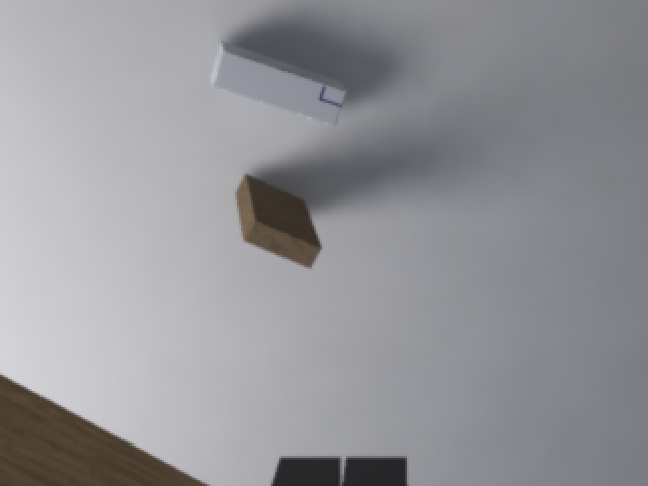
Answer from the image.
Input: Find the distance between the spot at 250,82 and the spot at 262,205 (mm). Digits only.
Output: 72
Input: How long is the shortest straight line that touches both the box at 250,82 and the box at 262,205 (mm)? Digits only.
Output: 53
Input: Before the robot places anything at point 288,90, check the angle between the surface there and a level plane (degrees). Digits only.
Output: 0
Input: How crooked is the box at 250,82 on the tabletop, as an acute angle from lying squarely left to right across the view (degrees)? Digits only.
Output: 19
